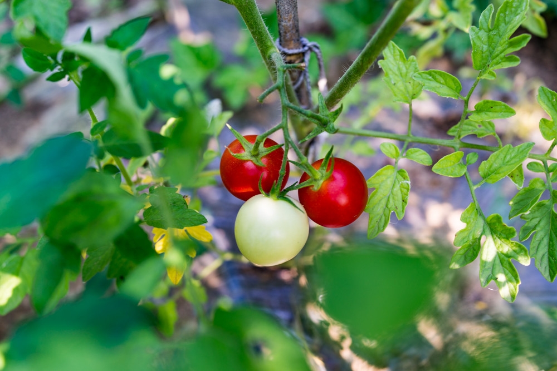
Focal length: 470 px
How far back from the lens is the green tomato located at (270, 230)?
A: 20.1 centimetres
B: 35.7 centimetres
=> A
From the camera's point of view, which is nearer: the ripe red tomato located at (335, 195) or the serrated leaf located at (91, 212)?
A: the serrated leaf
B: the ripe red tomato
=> A
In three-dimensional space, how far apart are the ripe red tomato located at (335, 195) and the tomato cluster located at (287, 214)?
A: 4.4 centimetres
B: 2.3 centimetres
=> B
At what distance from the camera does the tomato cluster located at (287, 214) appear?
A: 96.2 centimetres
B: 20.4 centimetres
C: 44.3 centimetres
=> B
